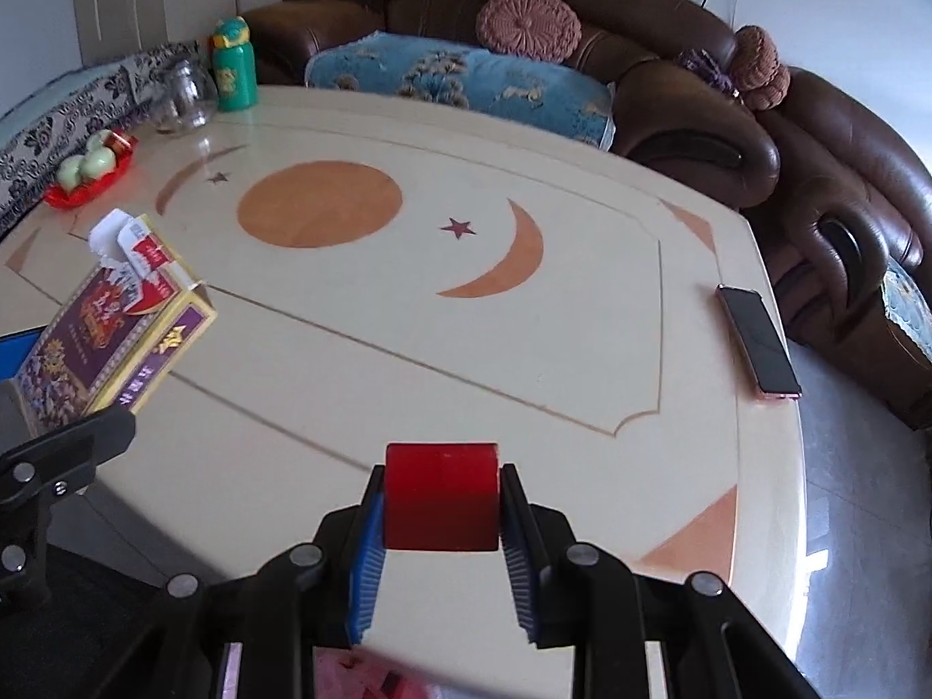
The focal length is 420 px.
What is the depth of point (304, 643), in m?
0.064
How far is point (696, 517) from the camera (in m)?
0.290
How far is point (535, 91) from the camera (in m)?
0.910
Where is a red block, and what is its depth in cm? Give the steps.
Position in the image: (440, 489)
Endpoints: (384, 497), (499, 497)
Apparent span = 499 - 384 = 115 px
True span ≈ 3.0 cm
Distance from the camera = focal length × true span / apparent span = 420 × 3.0 / 115 = 11.0 cm
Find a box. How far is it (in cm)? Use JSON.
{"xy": [124, 327], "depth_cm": 10.3}
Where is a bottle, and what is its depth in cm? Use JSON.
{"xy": [233, 51], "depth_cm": 52.5}
